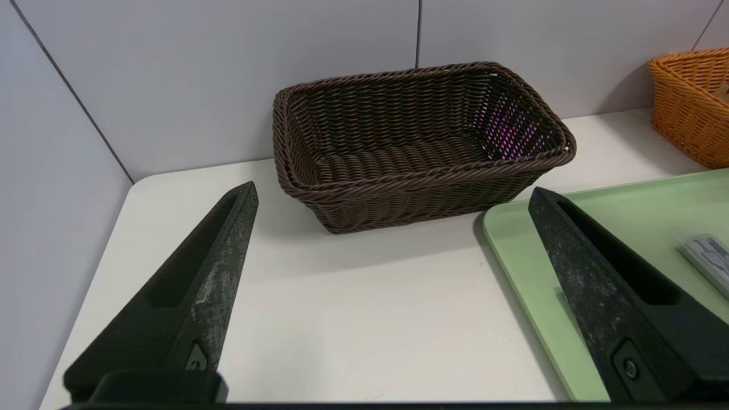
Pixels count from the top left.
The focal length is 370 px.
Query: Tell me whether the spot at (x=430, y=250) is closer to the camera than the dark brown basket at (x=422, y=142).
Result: yep
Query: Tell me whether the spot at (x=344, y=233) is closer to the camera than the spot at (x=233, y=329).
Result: nope
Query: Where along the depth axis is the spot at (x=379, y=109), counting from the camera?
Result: 47.9 cm
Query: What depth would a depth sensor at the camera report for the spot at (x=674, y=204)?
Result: 42.7 cm
